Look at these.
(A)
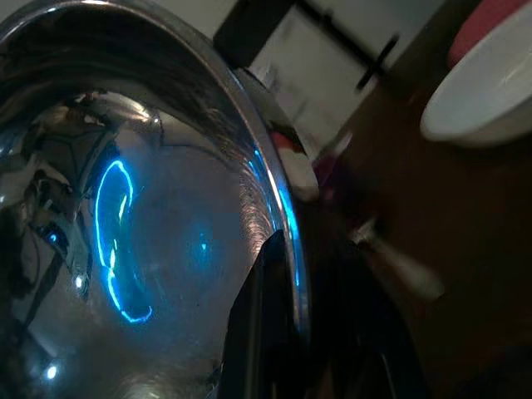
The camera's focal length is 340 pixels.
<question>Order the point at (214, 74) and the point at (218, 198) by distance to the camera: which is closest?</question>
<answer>point at (214, 74)</answer>
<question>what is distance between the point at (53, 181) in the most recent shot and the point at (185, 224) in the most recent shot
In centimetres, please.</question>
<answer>7.2</answer>
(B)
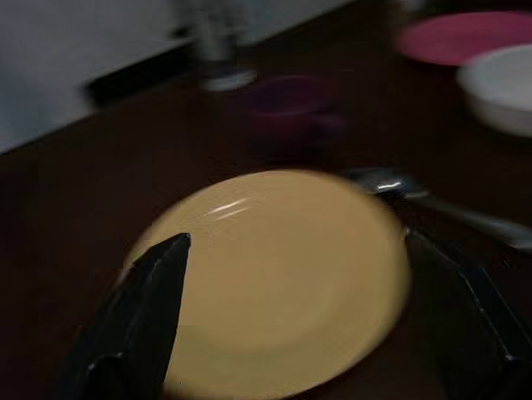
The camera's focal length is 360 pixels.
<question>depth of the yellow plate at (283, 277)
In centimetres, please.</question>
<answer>27.9</answer>
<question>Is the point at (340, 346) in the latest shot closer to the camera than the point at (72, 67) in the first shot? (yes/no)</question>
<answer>No</answer>
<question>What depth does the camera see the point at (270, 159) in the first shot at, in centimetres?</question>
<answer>6.9</answer>
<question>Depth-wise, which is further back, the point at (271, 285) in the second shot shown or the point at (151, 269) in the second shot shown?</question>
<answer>point at (271, 285) in the second shot shown</answer>
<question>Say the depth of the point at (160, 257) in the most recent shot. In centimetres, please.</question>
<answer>8.9</answer>
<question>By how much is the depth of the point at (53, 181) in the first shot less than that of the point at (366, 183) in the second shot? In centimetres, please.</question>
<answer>19.6</answer>
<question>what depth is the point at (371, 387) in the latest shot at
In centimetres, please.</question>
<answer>21.4</answer>
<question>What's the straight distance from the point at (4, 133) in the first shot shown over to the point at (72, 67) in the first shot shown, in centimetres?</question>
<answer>4.9</answer>
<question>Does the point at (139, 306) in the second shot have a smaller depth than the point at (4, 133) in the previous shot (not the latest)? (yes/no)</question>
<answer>Yes</answer>
